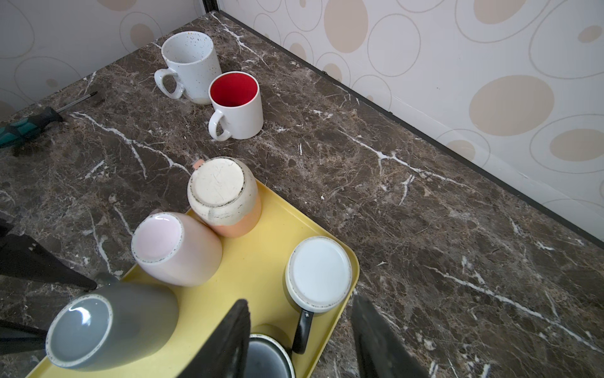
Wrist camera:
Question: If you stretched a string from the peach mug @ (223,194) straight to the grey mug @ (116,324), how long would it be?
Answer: 15.1 centimeters

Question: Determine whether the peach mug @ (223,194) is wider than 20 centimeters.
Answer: No

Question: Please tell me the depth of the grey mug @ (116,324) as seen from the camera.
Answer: 19.8 centimeters

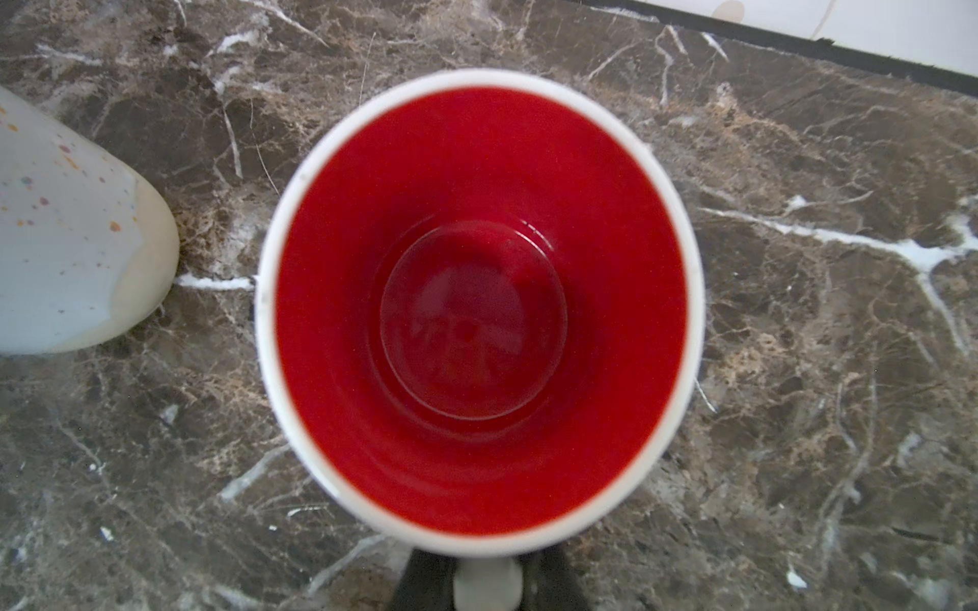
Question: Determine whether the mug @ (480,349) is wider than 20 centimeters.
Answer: No

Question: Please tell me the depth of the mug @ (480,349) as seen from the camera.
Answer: 12.3 centimeters

